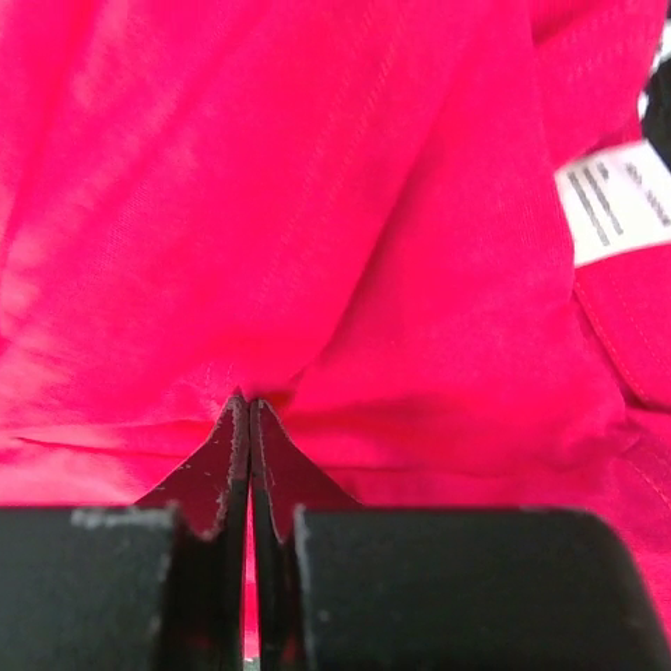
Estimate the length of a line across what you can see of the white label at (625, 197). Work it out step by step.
True size ≈ 2.3 cm
Opposite edges: (613, 148), (638, 247)
Size in the image = √((638 - 613)² + (247 - 148)²) = 102 px
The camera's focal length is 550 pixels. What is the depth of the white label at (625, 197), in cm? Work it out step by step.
Distance = focal length · true size / size in the image = 550 · 2.3 / 102 = 12.4 cm
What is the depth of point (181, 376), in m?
0.163
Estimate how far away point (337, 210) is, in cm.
13.9
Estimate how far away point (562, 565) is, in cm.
3.2
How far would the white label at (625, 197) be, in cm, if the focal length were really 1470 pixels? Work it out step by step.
Distance = focal length · true size / size in the image = 1470 · 2.3 / 102 = 33.1 cm
